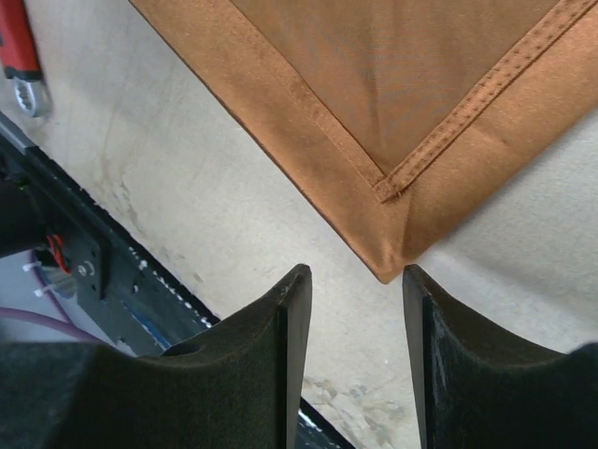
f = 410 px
<question>Along the approach vector, what's the offset from the TCP to the cloth @ (401, 98)?
Options: 8.6 centimetres | 5.2 centimetres</question>
<answer>5.2 centimetres</answer>
<question>Compared with the jaws, is the cloth @ (401, 98) on the left or the right?
Options: left | right</question>
<answer>right</answer>
